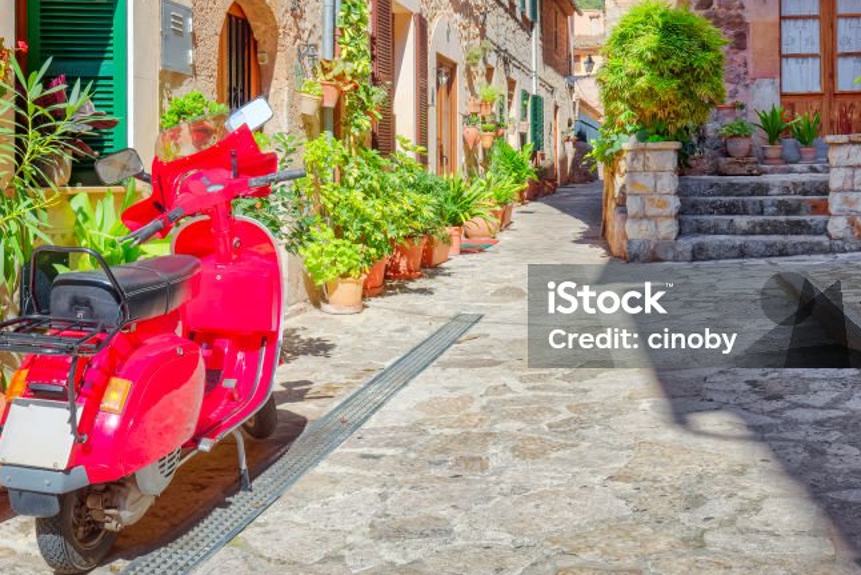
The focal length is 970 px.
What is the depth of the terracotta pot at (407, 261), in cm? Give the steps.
Edges: (407, 238), (407, 280)
Real size ≈ 35.4 cm
Size in pixels = 280 - 238 = 42 px
Depth = focal length * real size / size in pixels = 970 * 35.4 / 42 = 817.6 cm
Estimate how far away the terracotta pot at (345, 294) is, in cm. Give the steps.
Edges: (321, 296), (363, 296)
Real size ≈ 29.3 cm
Size in pixels = 363 - 321 = 42 px
Depth = focal length * real size / size in pixels = 970 * 29.3 / 42 = 676.7 cm
